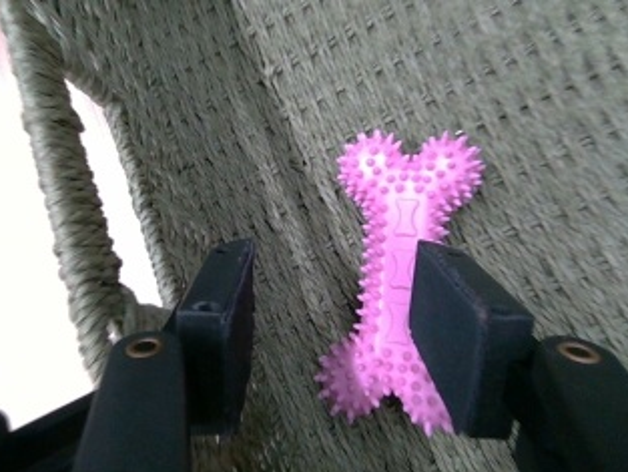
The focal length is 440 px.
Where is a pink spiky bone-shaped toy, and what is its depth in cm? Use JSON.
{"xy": [408, 189], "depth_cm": 17.3}
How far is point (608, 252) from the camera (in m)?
0.182
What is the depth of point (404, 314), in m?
0.164
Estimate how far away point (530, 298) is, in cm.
18.4
